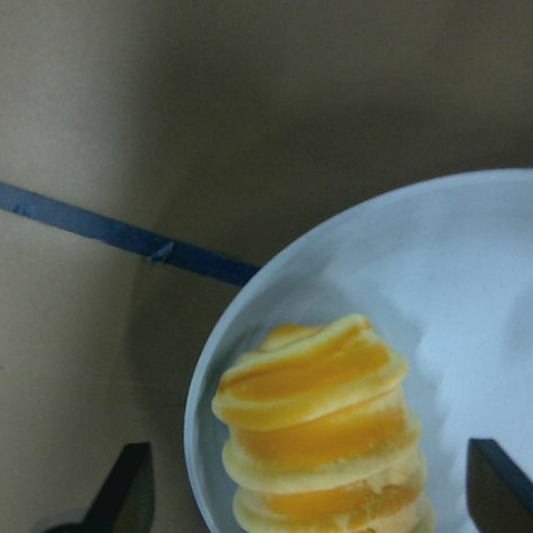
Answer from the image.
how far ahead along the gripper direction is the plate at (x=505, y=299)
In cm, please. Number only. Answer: 2.1
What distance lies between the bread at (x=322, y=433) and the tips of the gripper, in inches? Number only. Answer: 0.4
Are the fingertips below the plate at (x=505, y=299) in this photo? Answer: yes
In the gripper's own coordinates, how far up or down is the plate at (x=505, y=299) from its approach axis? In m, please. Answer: up 0.045
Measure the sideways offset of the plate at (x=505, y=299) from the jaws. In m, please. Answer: right 0.071
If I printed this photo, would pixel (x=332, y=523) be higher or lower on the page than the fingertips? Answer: lower
